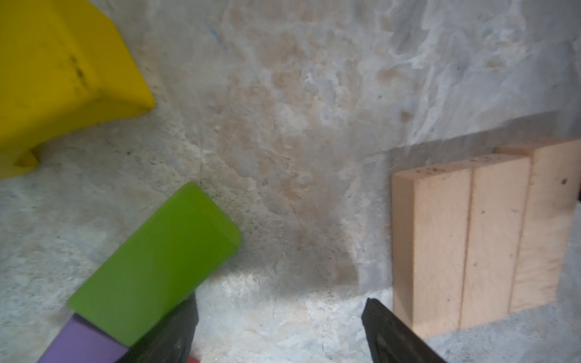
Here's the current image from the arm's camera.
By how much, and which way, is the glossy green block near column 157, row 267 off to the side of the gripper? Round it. 0.04 metres to the left.
